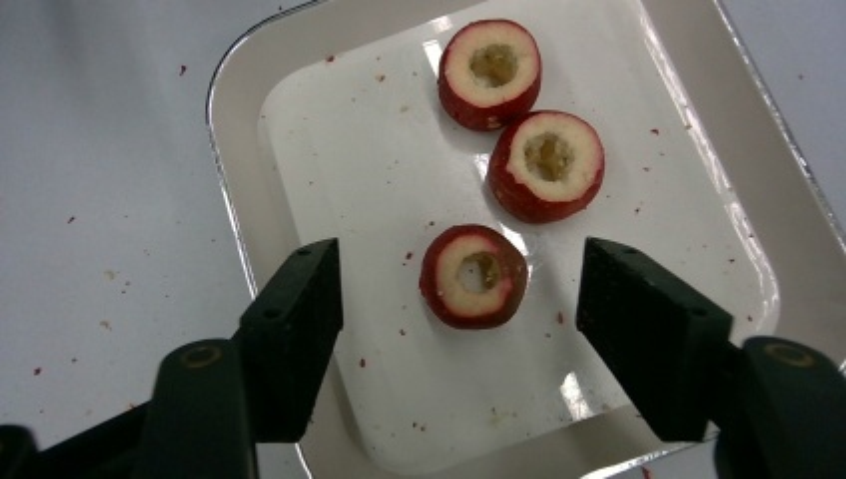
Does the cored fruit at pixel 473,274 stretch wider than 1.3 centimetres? Yes
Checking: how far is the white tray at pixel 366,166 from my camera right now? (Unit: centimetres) 13.8 centimetres
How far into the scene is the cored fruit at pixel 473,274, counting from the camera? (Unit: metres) 0.119 metres
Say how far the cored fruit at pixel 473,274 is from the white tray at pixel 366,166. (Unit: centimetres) 4.9 centimetres
